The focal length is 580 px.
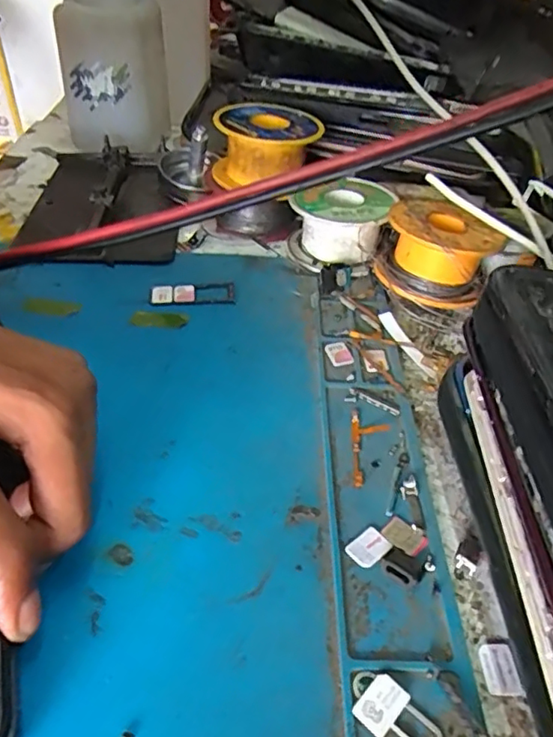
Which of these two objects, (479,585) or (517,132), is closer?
(479,585)

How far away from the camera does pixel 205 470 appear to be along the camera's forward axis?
189 millimetres

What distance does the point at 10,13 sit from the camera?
124.5 centimetres

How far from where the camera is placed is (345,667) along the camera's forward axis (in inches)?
5.65

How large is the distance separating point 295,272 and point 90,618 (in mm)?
183

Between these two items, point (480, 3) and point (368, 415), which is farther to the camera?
point (480, 3)

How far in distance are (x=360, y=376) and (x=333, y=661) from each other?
0.359ft

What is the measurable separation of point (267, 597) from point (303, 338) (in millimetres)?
117

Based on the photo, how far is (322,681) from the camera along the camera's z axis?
0.141m

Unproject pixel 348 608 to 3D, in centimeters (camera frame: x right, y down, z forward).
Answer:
(1.9, 6.5, 15.5)

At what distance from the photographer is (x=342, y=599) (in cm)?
15.7

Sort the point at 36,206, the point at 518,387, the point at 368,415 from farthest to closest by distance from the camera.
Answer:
the point at 36,206 > the point at 368,415 > the point at 518,387

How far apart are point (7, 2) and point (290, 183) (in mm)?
1391

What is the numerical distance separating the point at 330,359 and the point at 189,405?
0.061 meters

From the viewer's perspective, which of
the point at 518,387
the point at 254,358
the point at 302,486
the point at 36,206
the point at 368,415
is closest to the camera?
the point at 518,387

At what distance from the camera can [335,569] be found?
16.3 centimetres

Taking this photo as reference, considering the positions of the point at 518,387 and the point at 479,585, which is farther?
the point at 479,585

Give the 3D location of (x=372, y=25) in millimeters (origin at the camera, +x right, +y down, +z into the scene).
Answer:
(56, -199, 337)

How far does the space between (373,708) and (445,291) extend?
17.5cm

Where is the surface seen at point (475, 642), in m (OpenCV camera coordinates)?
(0.053, 0.072, 0.151)

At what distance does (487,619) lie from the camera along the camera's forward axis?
157mm

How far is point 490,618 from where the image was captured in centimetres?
15.7

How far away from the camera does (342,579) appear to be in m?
0.162
